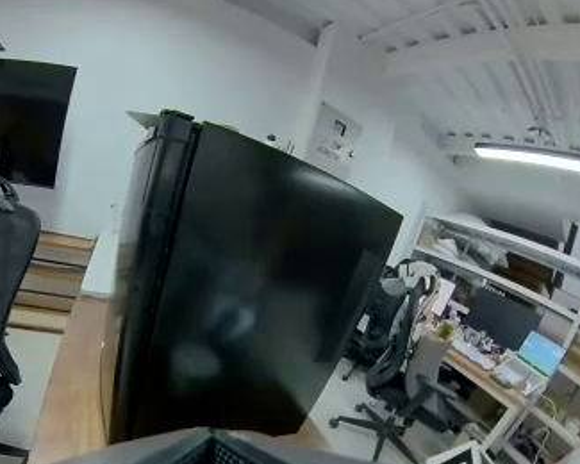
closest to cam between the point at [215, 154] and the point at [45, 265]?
point at [215, 154]

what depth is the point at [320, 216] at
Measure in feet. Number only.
1.1

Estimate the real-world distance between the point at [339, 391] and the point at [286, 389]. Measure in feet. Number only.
6.5

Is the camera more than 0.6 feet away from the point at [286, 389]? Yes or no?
yes

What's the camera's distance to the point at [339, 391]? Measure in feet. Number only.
6.7

